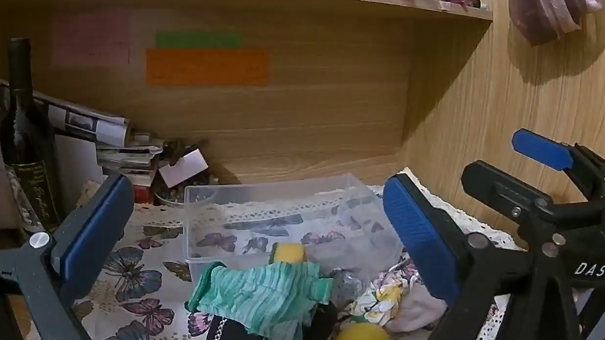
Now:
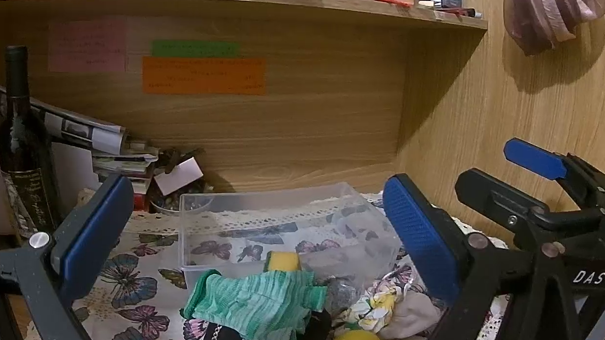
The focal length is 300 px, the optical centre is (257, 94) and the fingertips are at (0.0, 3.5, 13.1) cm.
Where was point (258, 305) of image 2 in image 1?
[263, 297]
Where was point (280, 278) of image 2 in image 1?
[286, 270]
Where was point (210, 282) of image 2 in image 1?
[215, 274]
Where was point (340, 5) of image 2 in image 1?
out of view
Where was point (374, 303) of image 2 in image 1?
[380, 295]
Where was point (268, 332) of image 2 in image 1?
[273, 325]
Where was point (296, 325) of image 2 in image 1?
[302, 317]
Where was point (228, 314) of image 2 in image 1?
[233, 306]
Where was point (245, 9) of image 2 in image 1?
out of view
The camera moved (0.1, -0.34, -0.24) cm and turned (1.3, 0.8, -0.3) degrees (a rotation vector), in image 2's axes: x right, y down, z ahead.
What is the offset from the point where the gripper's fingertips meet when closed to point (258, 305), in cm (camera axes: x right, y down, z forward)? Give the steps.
Match in image 1: (263, 297)
Lens distortion: too large to triangulate
Depth by eye ≈ 19.4 cm
Right of the camera ≈ 0.1 cm
Down from the camera ≈ 16.7 cm
From the fingertips = (right, down, depth) - fingertips = (0.1, 16.7, 19.4) - (0.0, 3.5, 13.1) = (0.1, 13.2, 6.3) cm
Between the fingers? no
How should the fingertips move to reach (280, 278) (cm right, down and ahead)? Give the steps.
Match in image 1: (286, 270)
Lens distortion: too large to triangulate
Depth by eye ≈ 21.4 cm
Right of the camera ≈ 1.9 cm
Down from the camera ≈ 15.2 cm
From the fingertips = (right, down, depth) - fingertips = (1.9, 15.2, 21.4) - (0.0, 3.5, 13.1) = (1.9, 11.7, 8.3) cm
Between the fingers? no
